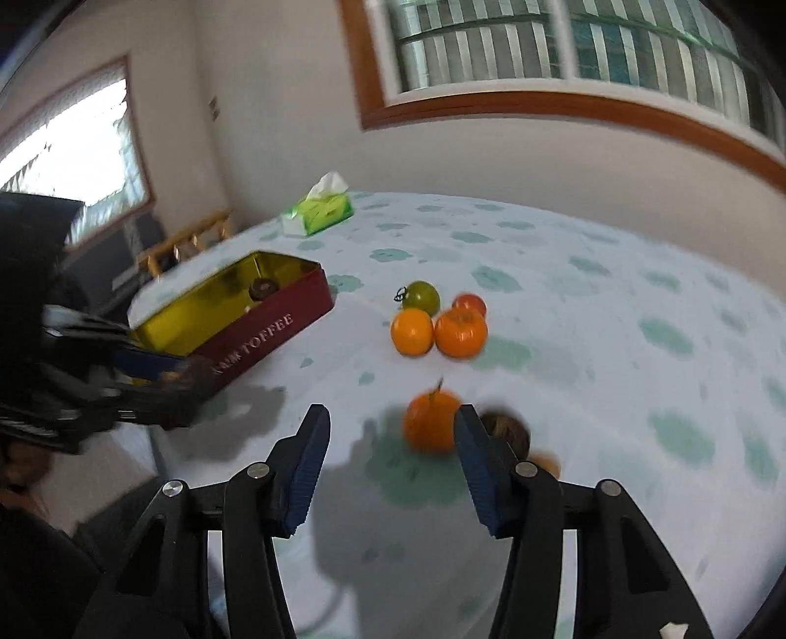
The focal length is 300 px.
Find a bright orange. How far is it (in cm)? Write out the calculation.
Position in the image: (410, 329)
Edge pixels: (411, 308), (411, 356)
Span in the image = 356 − 308 = 48 px
Real span ≈ 3.9 cm
Depth = focal length × real span ÷ span in the image = 300 × 3.9 ÷ 48 = 24.4 cm
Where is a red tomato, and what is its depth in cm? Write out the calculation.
Position in the image: (467, 300)
Edge pixels: (455, 298), (486, 308)
Span in the image = √((486 − 455)² + (308 − 298)²) = 33 px
Real span ≈ 2.9 cm
Depth = focal length × real span ÷ span in the image = 300 × 2.9 ÷ 33 = 26.4 cm
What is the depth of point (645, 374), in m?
0.184
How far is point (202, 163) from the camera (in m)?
2.120
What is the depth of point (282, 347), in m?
0.290
